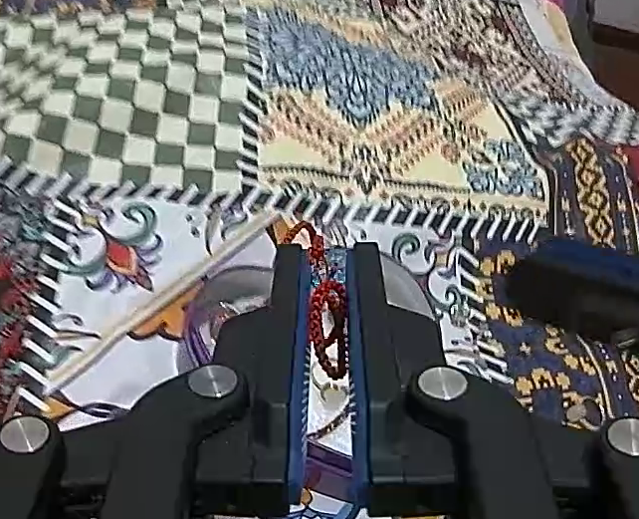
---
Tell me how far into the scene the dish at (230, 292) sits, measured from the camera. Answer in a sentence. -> I'd say 23.4 cm.
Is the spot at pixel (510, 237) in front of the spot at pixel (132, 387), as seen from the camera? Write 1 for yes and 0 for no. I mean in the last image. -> 0
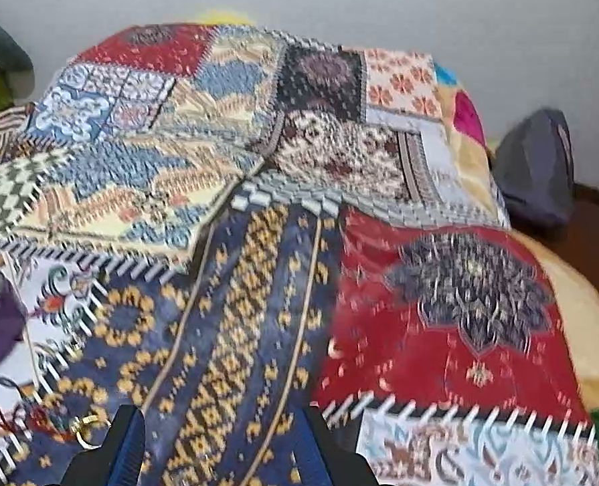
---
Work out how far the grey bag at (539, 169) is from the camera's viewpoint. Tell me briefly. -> Estimated at 120.4 cm.
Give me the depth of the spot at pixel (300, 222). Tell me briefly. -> 28.0 cm.
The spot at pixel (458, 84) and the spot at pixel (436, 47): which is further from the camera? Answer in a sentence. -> The spot at pixel (436, 47) lies farther out.
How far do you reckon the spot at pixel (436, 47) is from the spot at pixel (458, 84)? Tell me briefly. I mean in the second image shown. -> Looks like 75.5 cm.
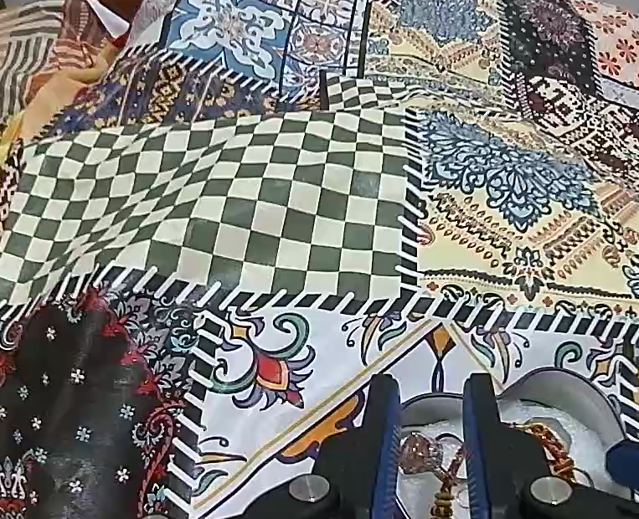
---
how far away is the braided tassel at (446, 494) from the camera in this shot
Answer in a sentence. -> The depth is 15.3 cm.
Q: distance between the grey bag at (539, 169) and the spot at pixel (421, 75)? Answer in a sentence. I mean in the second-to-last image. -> I'd say 78.6 cm.
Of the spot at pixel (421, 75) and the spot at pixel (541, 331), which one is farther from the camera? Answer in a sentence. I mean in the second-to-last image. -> That would be the spot at pixel (421, 75).
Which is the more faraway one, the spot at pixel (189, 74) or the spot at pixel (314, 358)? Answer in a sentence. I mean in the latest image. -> The spot at pixel (189, 74) is farther.
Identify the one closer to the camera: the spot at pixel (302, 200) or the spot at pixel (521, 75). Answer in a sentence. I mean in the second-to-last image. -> The closer one is the spot at pixel (302, 200).
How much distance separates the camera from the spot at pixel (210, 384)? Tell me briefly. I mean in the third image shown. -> Roughly 19.6 cm from the viewpoint.
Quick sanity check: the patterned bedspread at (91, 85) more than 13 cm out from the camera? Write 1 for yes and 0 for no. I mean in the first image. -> 1
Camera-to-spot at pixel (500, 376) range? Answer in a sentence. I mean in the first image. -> That's 27.8 cm.
